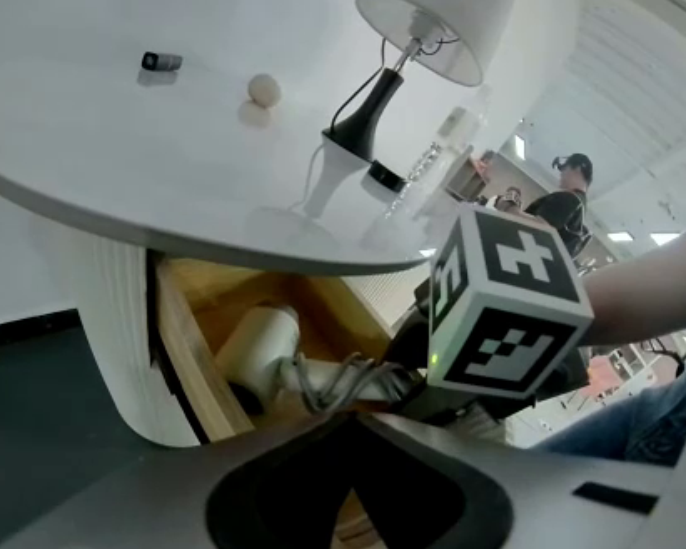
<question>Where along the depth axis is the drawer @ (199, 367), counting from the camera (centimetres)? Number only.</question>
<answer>16.2</answer>
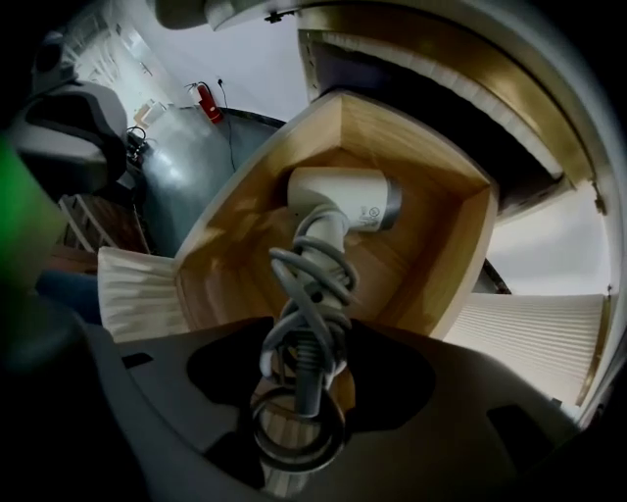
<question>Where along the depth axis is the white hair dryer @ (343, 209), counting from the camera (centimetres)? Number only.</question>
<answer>14.8</answer>
